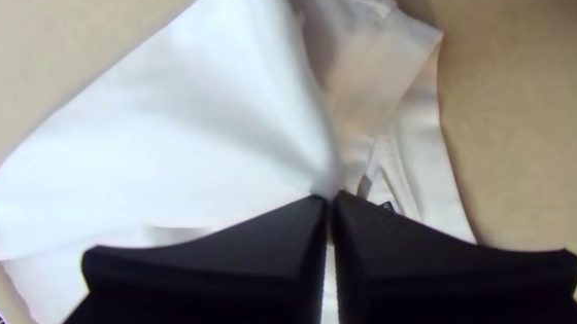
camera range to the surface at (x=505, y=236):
0.15 meters
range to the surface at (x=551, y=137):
0.13 meters
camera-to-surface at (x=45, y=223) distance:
0.29 meters
